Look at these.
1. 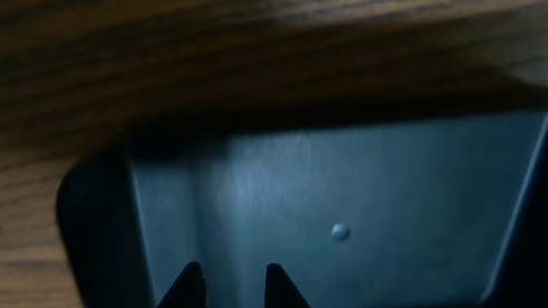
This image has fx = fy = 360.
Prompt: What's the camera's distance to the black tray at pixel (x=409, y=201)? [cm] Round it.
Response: about 16 cm

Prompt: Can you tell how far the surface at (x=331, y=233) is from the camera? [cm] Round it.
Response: about 16 cm

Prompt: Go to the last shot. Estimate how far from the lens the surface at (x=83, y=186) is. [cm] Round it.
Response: about 13 cm

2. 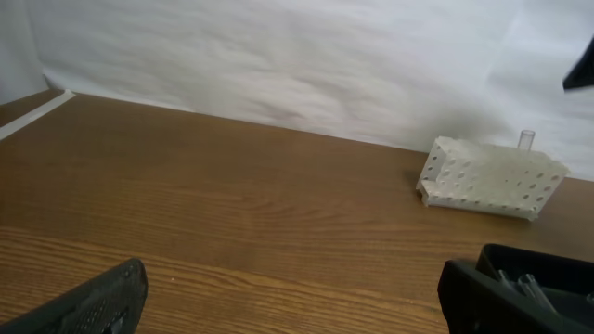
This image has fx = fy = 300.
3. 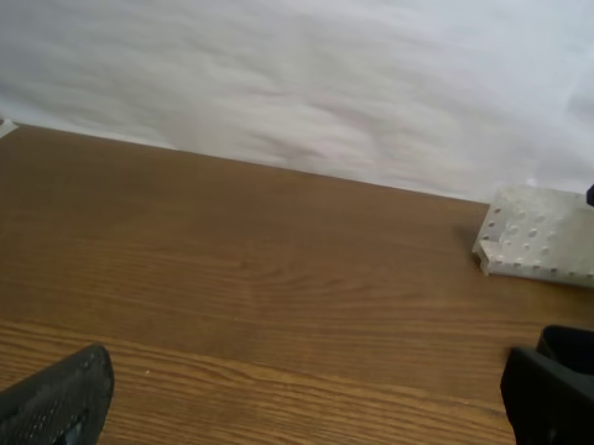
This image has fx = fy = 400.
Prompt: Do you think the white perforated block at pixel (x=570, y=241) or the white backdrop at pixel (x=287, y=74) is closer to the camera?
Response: the white perforated block

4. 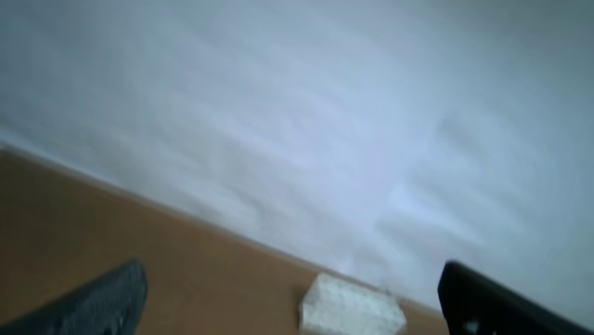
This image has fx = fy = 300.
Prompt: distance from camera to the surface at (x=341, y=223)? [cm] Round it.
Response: about 70 cm

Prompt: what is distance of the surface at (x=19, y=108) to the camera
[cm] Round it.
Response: about 62 cm

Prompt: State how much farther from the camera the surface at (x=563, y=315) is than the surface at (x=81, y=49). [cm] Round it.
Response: about 20 cm

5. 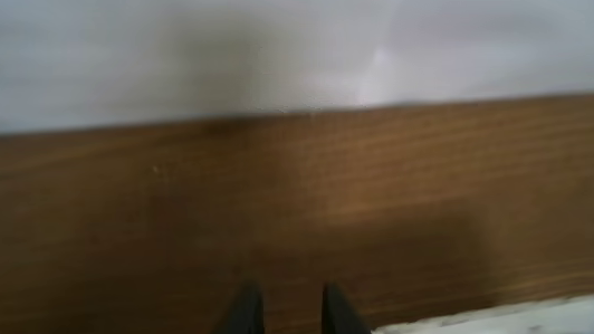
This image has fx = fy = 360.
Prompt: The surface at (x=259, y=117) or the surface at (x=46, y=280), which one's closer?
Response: the surface at (x=46, y=280)

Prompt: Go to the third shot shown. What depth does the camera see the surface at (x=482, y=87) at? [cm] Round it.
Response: about 55 cm

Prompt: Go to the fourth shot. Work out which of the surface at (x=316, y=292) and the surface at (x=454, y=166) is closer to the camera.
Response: the surface at (x=316, y=292)

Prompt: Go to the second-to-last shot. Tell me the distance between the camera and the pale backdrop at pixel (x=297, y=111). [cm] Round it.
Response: about 61 cm

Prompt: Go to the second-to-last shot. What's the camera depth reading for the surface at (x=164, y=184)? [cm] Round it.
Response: about 67 cm

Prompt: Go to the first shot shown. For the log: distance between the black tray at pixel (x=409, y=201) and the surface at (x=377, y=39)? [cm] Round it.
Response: about 7 cm

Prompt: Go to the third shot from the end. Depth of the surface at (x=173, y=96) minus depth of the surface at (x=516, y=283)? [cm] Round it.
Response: about 16 cm

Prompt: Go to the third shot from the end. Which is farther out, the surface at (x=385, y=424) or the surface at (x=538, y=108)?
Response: the surface at (x=538, y=108)

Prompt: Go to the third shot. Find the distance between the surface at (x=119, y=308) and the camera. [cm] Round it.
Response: about 34 cm

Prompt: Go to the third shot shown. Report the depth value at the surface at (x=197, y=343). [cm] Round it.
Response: about 32 cm

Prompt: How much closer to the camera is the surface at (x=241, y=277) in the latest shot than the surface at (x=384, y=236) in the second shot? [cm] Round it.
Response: 16 cm

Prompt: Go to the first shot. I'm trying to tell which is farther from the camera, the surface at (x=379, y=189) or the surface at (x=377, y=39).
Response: the surface at (x=379, y=189)

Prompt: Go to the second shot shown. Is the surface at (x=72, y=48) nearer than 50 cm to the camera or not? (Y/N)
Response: N

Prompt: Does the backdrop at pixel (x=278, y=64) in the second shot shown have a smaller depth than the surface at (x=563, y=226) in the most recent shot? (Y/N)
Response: N

